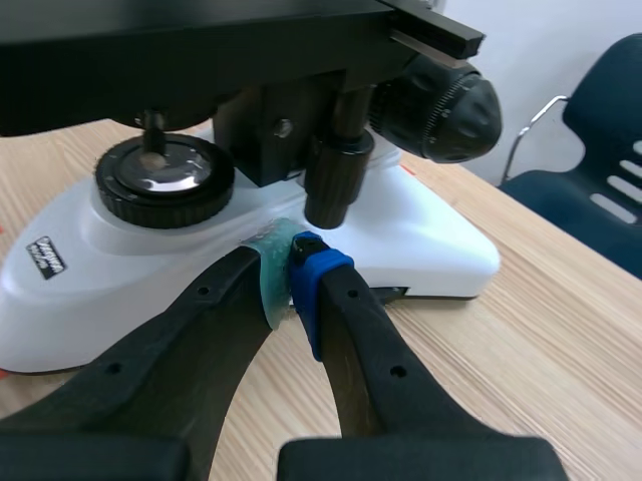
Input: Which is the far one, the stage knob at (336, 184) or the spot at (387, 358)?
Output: The stage knob at (336, 184)
